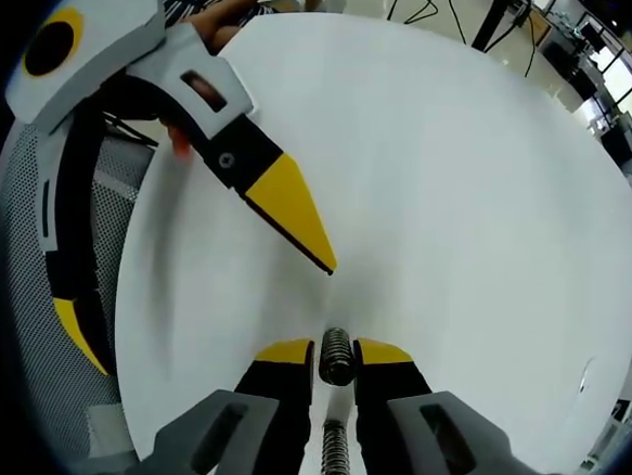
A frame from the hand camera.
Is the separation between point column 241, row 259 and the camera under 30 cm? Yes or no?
Yes
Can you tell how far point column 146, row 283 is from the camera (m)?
0.152 m, roughly.
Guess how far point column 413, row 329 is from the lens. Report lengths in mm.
It's 134 mm away.
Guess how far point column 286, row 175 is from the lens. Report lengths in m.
Its depth is about 0.082 m.
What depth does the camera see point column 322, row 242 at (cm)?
Looks like 9.1 cm.
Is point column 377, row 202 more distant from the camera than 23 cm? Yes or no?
No
